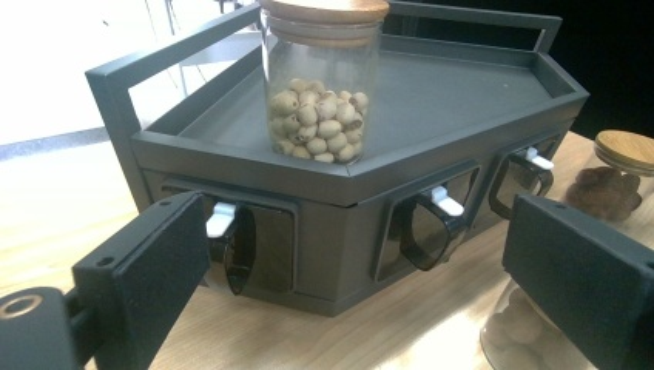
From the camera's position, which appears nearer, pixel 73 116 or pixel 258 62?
pixel 258 62

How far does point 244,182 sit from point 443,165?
11.1 centimetres

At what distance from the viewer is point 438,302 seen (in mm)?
232

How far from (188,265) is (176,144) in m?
0.09

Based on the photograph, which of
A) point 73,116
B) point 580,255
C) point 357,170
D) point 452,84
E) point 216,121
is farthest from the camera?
point 73,116

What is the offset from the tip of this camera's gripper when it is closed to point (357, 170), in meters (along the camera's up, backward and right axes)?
(0.014, -0.041, 0.004)

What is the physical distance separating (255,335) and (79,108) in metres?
2.04

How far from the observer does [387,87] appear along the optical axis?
28.5cm

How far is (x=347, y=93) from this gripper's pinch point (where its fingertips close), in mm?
72

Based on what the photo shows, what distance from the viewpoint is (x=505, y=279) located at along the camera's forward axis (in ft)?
0.81

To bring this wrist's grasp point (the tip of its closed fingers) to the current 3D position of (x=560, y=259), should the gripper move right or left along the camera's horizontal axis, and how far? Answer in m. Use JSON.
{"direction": "right", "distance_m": 0.045}

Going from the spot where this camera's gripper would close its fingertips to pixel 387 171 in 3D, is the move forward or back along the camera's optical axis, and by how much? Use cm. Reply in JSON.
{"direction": "forward", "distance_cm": 5.1}

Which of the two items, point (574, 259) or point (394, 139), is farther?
point (394, 139)

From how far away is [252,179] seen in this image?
15.9cm

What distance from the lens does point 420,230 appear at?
0.19m

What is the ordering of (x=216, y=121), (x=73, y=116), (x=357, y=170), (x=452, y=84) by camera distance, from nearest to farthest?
(x=357, y=170), (x=216, y=121), (x=452, y=84), (x=73, y=116)

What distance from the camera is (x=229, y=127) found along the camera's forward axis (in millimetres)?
210

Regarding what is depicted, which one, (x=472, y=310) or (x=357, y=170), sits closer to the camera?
(x=357, y=170)

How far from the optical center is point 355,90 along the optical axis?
16.4cm

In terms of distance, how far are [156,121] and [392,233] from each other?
14.4 centimetres

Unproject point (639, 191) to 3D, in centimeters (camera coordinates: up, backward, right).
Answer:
(-0.5, -28.4, 26.7)

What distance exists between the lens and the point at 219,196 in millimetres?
165

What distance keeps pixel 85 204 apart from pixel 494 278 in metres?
0.35

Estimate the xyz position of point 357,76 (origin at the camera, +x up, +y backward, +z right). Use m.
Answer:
(0.052, -0.159, 0.014)

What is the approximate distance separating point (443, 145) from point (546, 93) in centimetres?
18.1

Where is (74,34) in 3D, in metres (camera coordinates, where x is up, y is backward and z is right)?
(0.757, -1.664, -1.263)

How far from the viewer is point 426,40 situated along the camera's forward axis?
0.35 meters
